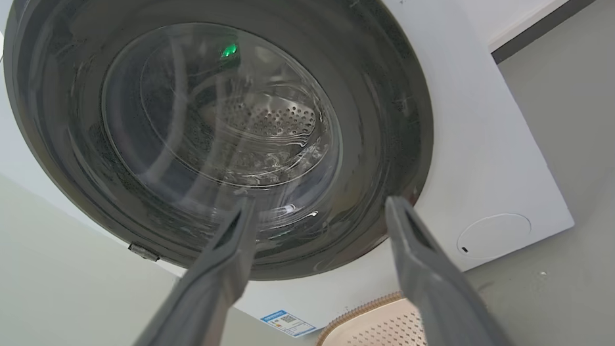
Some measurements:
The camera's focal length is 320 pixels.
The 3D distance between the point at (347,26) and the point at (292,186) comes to 27.6 cm.
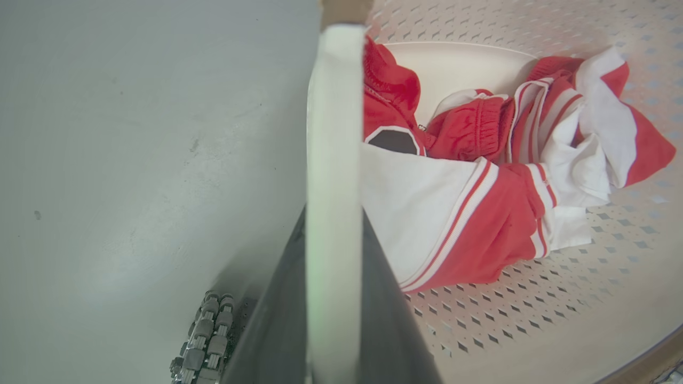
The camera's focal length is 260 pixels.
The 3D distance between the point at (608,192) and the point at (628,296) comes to 8.8 cm.
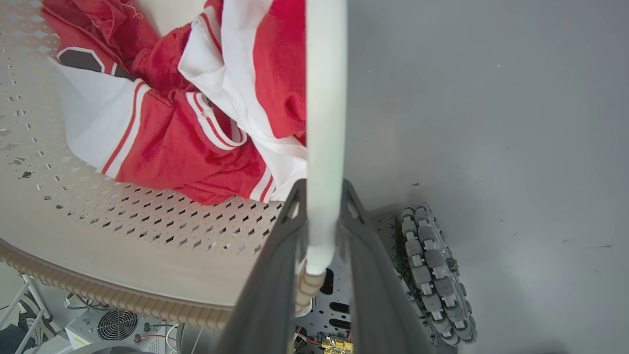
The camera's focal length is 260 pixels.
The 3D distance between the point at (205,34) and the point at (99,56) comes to 12.4 cm.
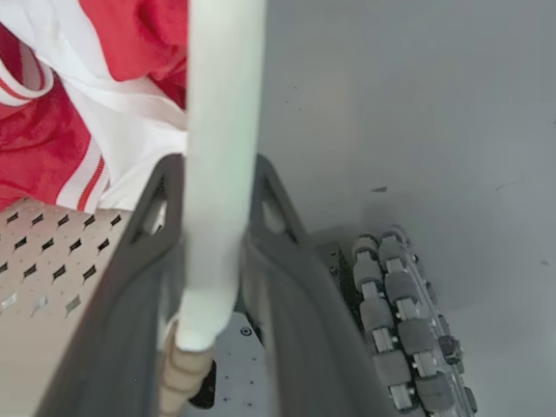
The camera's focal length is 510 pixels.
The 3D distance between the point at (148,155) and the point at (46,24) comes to 6.4 cm.
